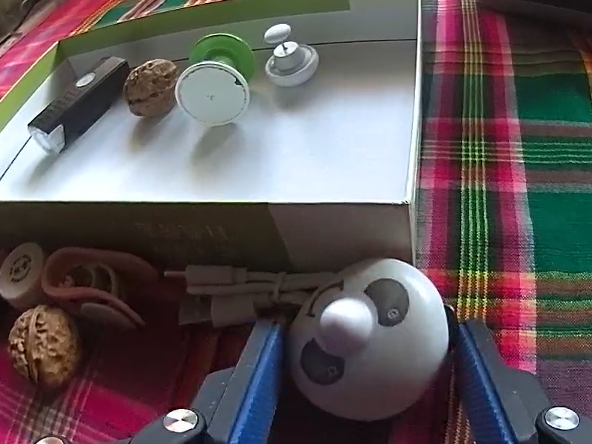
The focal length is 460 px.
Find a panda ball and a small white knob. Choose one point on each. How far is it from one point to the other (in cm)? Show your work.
Panda ball: pixel (369, 338), depth ≈ 10.7 cm
Small white knob: pixel (292, 59), depth ≈ 20.0 cm
Gap in the image plane ≈ 10.6 cm
Depth gap = 20.0 - 10.7 = 9.3 cm
Straight-line distance = sqrt(gap in the image plane^2 + depth gap^2) = sqrt(10.6^2 + 9.3^2) = 14.1 cm
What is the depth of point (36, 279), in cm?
13.6
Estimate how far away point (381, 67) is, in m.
0.212
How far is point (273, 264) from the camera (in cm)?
13.7
